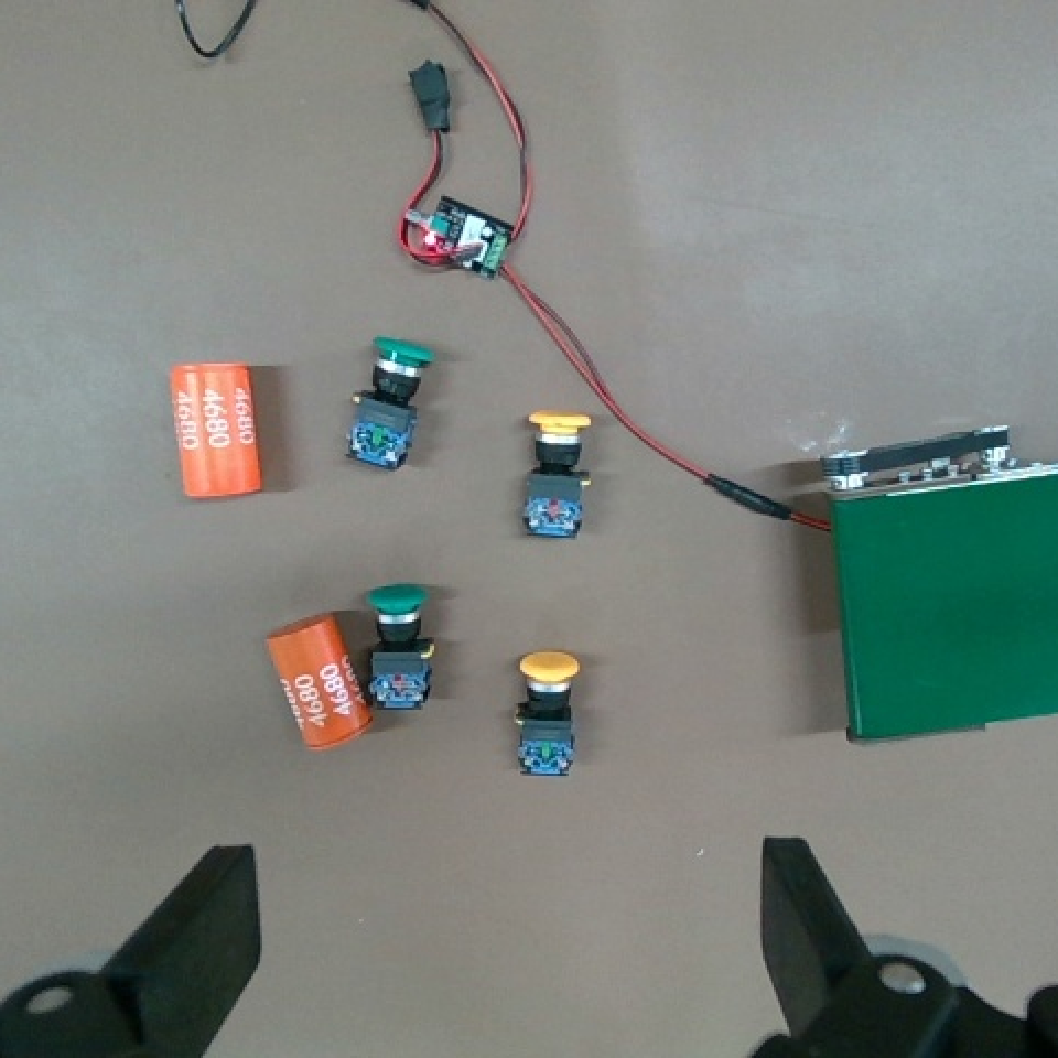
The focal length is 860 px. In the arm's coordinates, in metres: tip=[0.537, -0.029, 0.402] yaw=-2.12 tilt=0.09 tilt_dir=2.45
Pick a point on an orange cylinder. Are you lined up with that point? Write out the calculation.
Orange cylinder: pixel (212, 395)
Going straight down, the gripper lands at: (560, 529)
Gap right in the image: about -0.209 m
Gap up in the image: about 0.088 m
Image right, in the arm's axes = (cos(yaw), sin(yaw)) = (cos(-2.12), sin(-2.12)) = (-0.522, -0.853)
Image up, in the arm's axes = (-sin(yaw), cos(yaw)) = (0.853, -0.522)
Move = gap right * image right + gap up * image up = -0.209 * (-0.522, -0.853) + 0.088 * (0.853, -0.522) = (0.184, 0.132) m
Goal = tip + move = (0.537, -0.029) + (0.184, 0.132) = (0.721, 0.103) m
Length of the move = sqrt(0.184^2 + 0.132^2) = 0.226 m
Lined up (within 0.02 m)? 0.226 >= 0.02, so no
